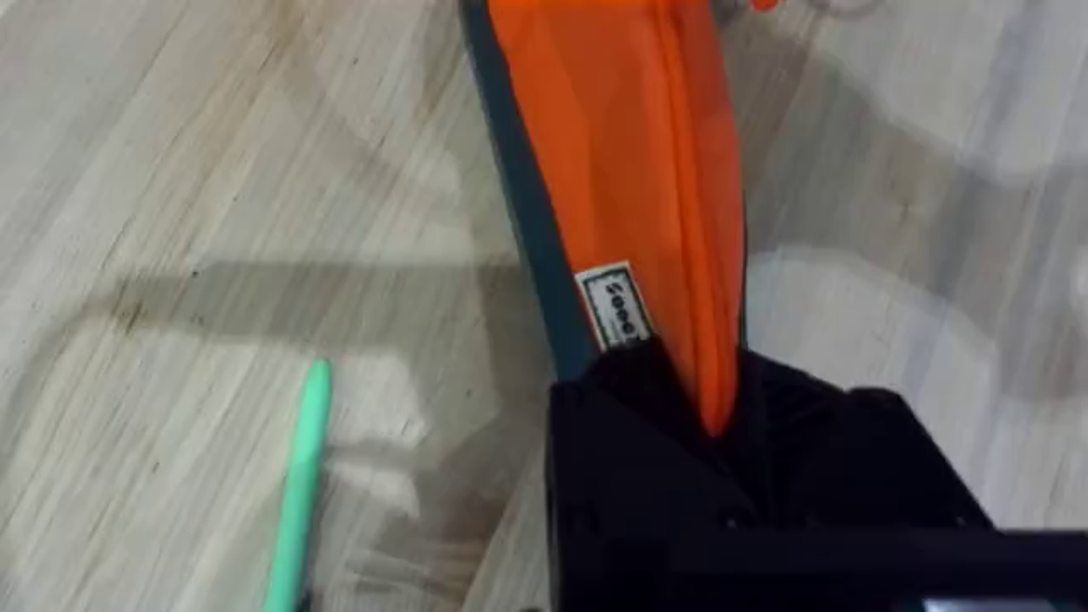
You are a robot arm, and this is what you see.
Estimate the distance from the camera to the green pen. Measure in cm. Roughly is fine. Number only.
22
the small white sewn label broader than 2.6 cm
no
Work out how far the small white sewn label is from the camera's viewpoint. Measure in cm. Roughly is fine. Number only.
19
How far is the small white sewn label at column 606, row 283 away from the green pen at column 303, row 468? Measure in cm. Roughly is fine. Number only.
12
